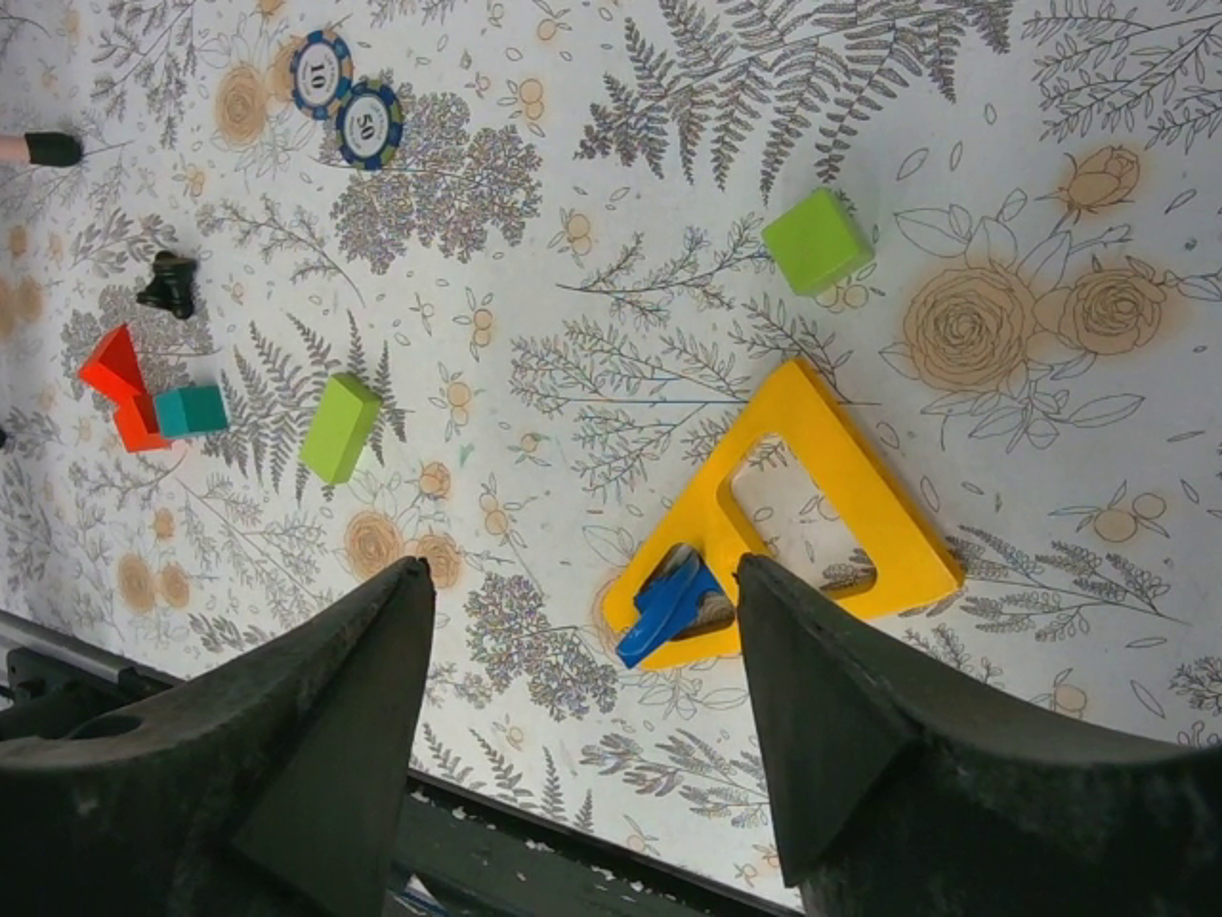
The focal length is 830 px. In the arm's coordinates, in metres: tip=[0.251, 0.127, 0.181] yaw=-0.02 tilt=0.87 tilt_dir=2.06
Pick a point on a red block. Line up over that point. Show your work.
Red block: pixel (111, 371)
Going straight down, the gripper lands at: (820, 462)
Offset right in the picture ≈ -0.413 m
Offset up in the picture ≈ 0.028 m
Picture right, in the arm's axes = (cos(yaw), sin(yaw)) = (cos(-0.02), sin(-0.02)) = (1.000, -0.020)
Picture up, in the arm's axes = (-sin(yaw), cos(yaw)) = (0.020, 1.000)
Move = offset right × picture right + offset up × picture up = -0.413 × (1.000, -0.020) + 0.028 × (0.020, 1.000) = (-0.412, 0.036) m
Target = tip + move = (0.251, 0.127) + (-0.412, 0.036) = (-0.161, 0.163) m
Distance to move = √((-0.412)² + 0.036²) = 0.414 m
Lined up to begin with (within 0.02 m)? 0.414 ≥ 0.02, so no
